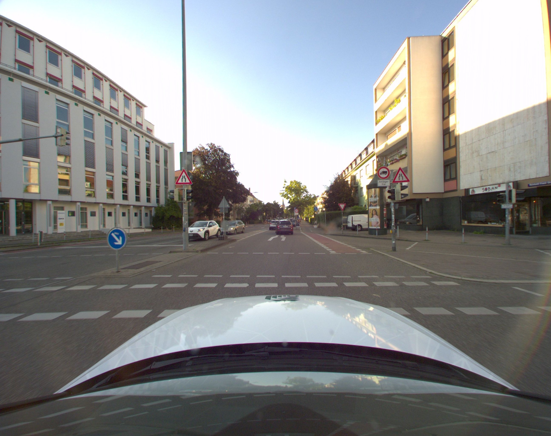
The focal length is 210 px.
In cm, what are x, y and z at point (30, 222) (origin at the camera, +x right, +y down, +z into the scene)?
(-2774, 60, 2300)

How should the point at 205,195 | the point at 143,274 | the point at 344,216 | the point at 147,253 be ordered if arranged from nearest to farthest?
the point at 143,274 → the point at 147,253 → the point at 344,216 → the point at 205,195

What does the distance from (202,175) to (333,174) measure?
2681 centimetres

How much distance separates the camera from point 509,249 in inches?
401

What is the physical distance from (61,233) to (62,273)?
24.0 m

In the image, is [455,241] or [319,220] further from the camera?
[319,220]

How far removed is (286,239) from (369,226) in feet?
26.3

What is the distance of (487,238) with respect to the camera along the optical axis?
44.9 ft

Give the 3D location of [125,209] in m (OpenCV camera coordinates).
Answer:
(-23.87, -1.08, 31.92)

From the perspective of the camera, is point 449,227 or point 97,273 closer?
point 97,273

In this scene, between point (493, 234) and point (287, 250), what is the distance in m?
15.6

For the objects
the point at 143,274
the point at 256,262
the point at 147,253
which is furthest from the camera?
the point at 147,253

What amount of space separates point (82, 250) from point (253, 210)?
186 ft

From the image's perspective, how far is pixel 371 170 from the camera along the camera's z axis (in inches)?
1177

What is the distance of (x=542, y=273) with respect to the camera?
5.55 meters

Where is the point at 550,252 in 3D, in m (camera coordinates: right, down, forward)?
(12.19, 1.57, 9.26)

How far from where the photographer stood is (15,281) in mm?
5576

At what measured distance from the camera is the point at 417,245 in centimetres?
1222

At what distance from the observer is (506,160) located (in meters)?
13.8

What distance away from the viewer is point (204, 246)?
11.1 meters

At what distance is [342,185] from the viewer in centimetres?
3649

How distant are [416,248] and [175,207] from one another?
33144mm

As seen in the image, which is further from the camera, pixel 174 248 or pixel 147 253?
pixel 174 248
